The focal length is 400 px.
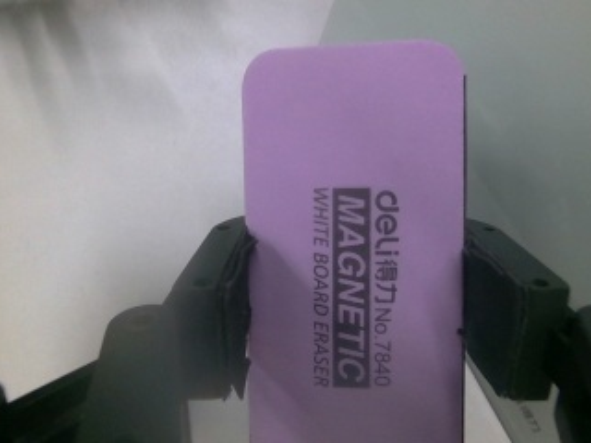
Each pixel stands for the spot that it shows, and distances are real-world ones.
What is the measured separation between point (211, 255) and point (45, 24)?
0.30 m

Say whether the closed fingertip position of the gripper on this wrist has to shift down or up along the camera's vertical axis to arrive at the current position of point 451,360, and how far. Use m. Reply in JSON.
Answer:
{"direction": "down", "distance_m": 0.022}

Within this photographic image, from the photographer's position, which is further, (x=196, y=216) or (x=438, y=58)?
(x=196, y=216)

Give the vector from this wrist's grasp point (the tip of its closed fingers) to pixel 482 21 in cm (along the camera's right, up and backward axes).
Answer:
(4.6, 7.2, -1.5)

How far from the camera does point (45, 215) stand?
21.2cm

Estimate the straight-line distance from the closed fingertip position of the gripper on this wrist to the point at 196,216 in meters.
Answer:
0.11

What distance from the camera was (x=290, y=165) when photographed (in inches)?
3.21

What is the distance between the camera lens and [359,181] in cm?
7.9

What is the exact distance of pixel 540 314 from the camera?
0.06 metres

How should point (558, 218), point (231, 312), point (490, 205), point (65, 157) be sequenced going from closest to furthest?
point (231, 312)
point (558, 218)
point (490, 205)
point (65, 157)

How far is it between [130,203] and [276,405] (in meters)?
0.16

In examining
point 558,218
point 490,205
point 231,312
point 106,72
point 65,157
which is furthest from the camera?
point 106,72

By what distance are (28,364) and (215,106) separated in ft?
0.51

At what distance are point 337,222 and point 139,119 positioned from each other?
7.62 inches

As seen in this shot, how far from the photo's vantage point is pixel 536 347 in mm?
64

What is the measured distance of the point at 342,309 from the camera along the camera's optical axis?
0.266 ft

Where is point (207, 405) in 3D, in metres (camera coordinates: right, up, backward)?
(-0.035, -0.073, -0.161)

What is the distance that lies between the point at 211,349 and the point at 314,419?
31 mm

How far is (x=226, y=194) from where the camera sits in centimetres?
20.6

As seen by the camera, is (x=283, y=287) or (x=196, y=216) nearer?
(x=283, y=287)

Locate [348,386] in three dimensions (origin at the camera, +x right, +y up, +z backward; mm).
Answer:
(11, -34, -82)

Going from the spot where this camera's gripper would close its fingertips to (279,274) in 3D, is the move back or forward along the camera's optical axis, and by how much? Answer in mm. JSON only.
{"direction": "back", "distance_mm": 29}

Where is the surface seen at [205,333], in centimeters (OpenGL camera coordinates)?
(-1.5, -1.9, -6.7)

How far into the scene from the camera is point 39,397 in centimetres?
6.1

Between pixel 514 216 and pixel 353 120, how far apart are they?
79 mm

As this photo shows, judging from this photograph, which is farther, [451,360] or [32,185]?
[32,185]

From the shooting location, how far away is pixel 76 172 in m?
0.22
